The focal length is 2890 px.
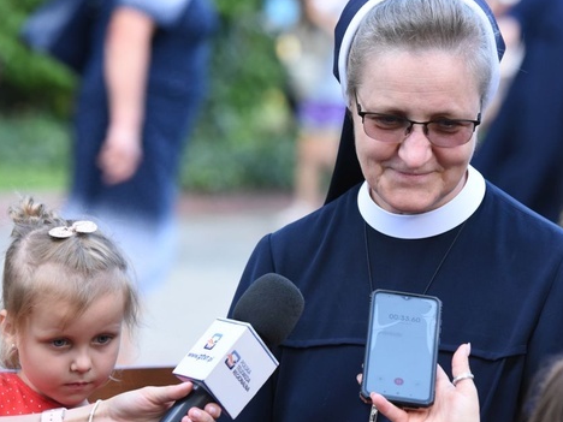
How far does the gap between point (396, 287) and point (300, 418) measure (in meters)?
0.35

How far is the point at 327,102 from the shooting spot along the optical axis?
23595mm

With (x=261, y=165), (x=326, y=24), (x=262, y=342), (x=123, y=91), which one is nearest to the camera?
(x=262, y=342)

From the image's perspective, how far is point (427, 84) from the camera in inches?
240

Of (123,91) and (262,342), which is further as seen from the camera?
(123,91)

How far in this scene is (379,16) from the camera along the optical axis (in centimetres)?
624

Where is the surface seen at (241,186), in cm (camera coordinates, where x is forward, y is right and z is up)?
(3338, -47, 28)

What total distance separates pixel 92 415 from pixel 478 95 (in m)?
1.19

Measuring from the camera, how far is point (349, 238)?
21.5ft

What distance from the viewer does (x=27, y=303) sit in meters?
6.61

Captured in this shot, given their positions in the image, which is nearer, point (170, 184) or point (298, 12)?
point (170, 184)

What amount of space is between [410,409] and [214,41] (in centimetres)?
3081

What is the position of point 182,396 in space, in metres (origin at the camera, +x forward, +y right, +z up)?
(5.27, -0.18, -0.34)

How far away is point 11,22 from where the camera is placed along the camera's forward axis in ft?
116

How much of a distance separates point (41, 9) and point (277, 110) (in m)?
25.7

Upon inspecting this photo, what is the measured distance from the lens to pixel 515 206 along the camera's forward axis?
651 cm

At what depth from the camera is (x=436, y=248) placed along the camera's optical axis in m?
6.36

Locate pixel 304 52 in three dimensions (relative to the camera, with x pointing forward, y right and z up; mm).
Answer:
(36602, 297, 2010)

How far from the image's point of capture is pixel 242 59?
36.8 meters

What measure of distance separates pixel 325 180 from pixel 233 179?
3.32 meters

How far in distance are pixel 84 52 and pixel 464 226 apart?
25.3 feet

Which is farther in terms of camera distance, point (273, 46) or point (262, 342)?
point (273, 46)

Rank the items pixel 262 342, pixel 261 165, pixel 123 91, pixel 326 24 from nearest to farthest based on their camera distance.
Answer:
pixel 262 342, pixel 123 91, pixel 326 24, pixel 261 165
